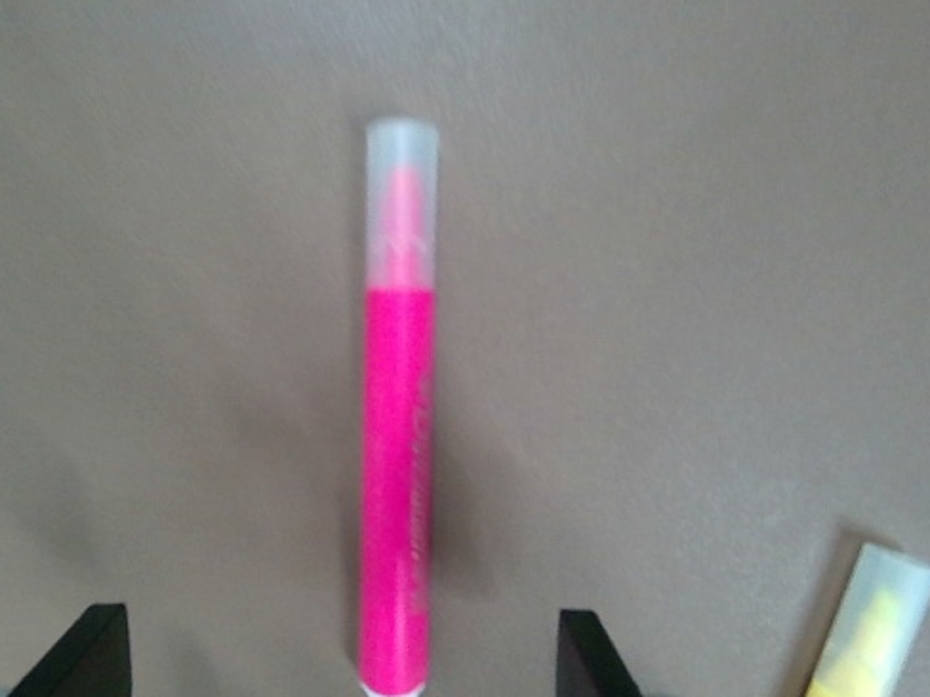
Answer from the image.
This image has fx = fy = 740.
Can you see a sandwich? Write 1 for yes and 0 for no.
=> 0
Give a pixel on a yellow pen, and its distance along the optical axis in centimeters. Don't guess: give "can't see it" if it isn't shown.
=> (862,650), 17 cm
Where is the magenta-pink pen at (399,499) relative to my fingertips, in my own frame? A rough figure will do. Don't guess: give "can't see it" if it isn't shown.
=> Right: 1 cm / up: 3 cm / forward: 0 cm
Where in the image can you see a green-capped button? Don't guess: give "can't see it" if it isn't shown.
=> can't see it
